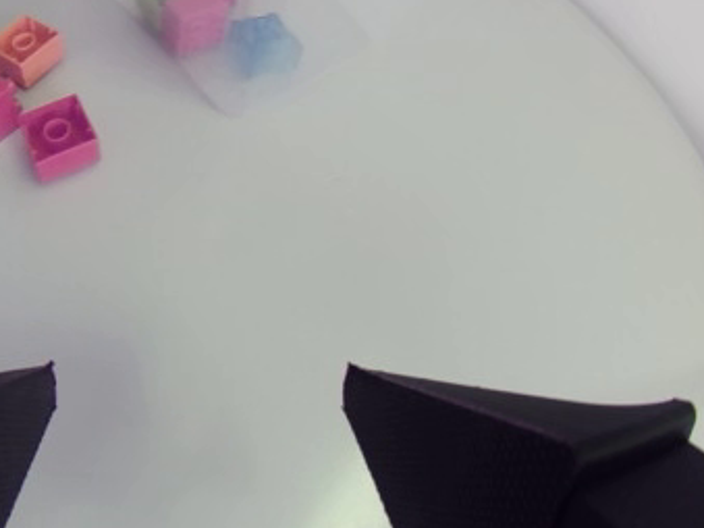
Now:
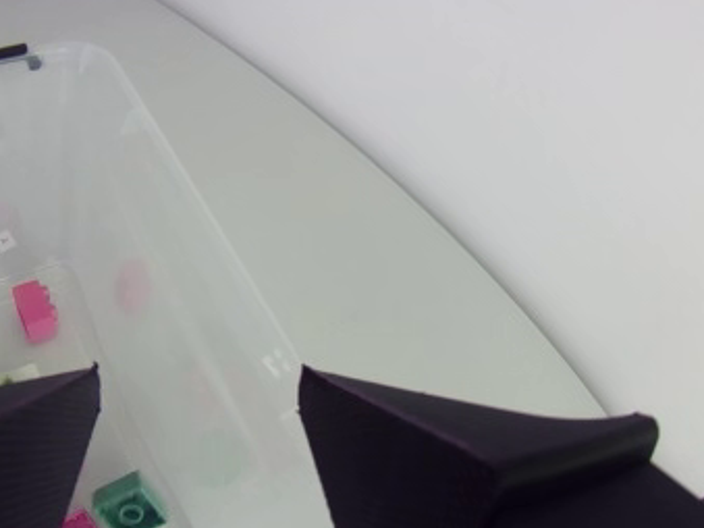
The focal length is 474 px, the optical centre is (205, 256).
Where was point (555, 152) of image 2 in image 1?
out of view
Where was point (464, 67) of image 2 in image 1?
out of view
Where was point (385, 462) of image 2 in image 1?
on the gripper
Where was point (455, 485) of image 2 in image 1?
on the gripper
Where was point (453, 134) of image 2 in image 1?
out of view
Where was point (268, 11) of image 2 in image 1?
out of view
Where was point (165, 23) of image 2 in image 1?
out of view
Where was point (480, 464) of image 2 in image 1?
on the gripper
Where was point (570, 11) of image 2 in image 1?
out of view
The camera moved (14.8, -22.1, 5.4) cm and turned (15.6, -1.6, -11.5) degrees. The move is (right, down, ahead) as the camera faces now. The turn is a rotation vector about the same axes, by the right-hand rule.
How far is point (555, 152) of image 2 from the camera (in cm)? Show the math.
Same point in image 1: out of view, so can't triangulate
Estimated depth ≈ 34.1 cm
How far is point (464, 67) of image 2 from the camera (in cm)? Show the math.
Same point in image 1: out of view, so can't triangulate
Estimated depth ≈ 37.7 cm
